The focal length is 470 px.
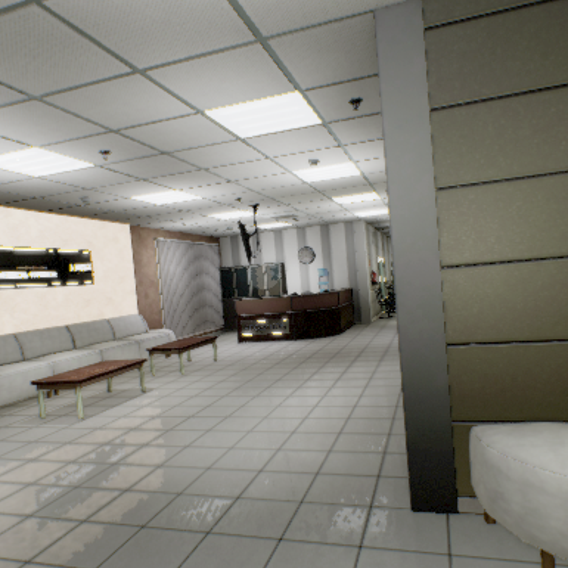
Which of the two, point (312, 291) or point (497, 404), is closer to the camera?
point (497, 404)

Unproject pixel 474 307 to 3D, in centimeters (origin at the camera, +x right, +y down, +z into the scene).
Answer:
(121, 16, 299)

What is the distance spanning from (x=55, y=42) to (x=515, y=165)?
304 cm

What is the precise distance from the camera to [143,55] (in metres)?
3.42

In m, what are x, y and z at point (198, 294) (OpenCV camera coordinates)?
(-2.63, 0.35, 14.47)

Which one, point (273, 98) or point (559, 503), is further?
point (273, 98)

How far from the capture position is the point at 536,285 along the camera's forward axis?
2.88m

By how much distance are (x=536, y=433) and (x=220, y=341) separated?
454 inches

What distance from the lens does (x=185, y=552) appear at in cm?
284

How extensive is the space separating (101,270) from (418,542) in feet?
30.7

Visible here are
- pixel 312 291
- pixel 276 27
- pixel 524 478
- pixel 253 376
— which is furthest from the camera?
pixel 312 291

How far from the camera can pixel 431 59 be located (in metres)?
3.03

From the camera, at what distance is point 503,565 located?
97.1 inches

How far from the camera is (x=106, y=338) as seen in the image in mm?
10054

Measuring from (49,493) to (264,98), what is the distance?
155 inches

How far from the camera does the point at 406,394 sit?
3.10m

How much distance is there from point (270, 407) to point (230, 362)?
396cm

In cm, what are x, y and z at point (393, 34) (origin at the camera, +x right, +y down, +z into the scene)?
(69, -158, 307)

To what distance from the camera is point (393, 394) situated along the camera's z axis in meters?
6.14

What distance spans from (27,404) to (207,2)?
6787mm

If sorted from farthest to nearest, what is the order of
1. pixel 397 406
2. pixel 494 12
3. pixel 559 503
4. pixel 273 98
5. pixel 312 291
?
pixel 312 291
pixel 397 406
pixel 273 98
pixel 494 12
pixel 559 503

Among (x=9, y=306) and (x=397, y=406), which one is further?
(x=9, y=306)

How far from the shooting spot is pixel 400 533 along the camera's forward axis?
2.86m
